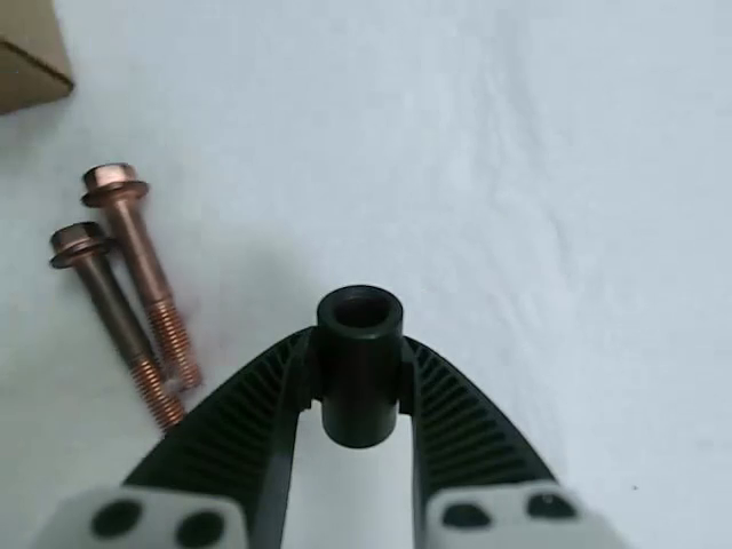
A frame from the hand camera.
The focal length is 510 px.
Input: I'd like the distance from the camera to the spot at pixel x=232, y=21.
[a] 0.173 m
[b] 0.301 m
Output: [a]
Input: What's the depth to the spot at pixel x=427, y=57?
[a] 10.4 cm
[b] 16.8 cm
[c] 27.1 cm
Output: [b]
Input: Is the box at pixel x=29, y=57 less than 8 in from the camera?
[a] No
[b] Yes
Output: [b]
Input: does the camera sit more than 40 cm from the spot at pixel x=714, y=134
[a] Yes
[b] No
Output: [b]
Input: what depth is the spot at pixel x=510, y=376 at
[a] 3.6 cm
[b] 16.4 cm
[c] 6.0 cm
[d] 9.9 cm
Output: [b]
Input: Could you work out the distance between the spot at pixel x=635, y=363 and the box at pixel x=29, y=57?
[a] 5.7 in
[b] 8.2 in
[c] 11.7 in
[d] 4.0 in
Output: [b]
